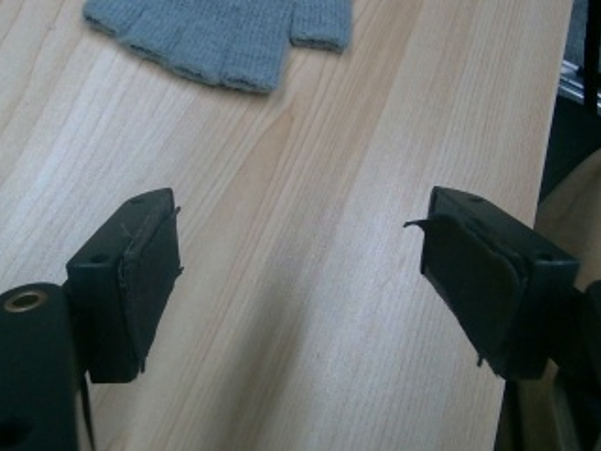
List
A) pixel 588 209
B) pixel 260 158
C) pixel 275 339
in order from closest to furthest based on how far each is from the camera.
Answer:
pixel 275 339, pixel 260 158, pixel 588 209

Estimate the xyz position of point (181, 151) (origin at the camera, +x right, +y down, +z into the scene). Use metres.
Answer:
(-0.050, -0.031, 0.167)

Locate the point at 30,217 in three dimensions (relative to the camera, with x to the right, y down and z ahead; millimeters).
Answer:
(-101, -3, 146)

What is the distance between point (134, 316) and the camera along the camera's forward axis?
0.076 metres

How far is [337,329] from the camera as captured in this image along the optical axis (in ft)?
0.514

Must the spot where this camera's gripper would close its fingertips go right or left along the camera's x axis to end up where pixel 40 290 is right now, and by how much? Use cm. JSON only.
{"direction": "left", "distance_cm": 4.6}

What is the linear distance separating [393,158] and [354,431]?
113 mm

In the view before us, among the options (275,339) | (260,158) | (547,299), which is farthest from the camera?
(260,158)

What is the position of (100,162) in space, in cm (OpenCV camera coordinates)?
(-8.0, -2.5, 15.8)

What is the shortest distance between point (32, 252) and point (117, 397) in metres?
0.061

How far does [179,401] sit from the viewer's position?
5.41 inches

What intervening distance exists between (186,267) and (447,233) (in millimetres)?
96

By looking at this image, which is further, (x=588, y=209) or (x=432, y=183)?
(x=588, y=209)

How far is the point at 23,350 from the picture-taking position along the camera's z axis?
5.9 centimetres

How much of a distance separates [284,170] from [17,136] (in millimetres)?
108

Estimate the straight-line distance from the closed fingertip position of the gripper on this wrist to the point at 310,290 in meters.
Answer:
0.060

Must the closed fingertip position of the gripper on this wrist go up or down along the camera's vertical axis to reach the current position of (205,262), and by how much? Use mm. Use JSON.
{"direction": "down", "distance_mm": 19}

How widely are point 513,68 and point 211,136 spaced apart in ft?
0.529

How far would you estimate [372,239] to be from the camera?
6.75 inches

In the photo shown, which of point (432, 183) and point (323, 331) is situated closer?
point (323, 331)

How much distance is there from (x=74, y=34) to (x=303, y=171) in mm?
119

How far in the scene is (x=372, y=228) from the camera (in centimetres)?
17.3

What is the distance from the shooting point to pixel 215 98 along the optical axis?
17.8cm

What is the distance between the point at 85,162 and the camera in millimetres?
157

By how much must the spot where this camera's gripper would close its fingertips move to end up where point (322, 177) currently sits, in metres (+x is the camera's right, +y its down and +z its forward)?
(0.011, -0.016, 0.068)

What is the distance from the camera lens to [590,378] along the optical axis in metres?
0.067
